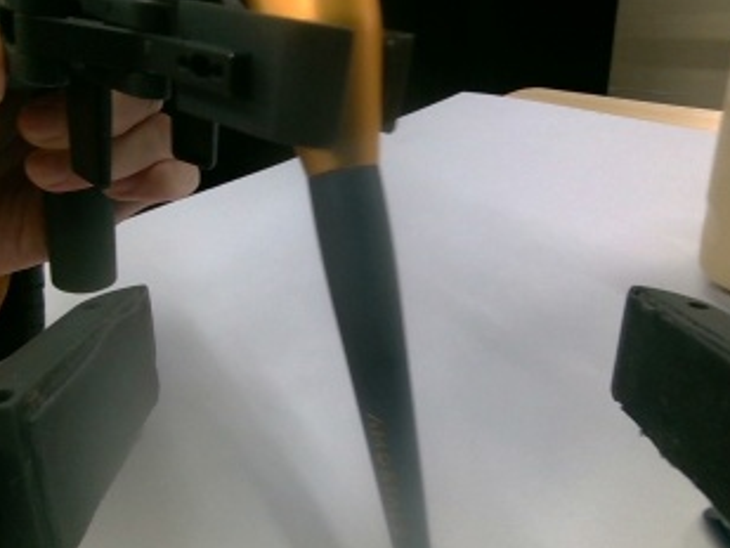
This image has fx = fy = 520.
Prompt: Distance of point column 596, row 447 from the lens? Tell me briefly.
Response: Point column 596, row 447 sits about 7.8 inches away.

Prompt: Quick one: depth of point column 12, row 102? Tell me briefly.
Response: That's 6.5 inches.

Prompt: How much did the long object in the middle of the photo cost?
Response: I can't tell its price from the photo.

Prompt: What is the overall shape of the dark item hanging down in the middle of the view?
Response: Long, thin and tapered

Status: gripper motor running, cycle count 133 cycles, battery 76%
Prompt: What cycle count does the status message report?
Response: 133 cycles

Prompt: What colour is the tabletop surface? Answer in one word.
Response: White

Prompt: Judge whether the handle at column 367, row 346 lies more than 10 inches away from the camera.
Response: no

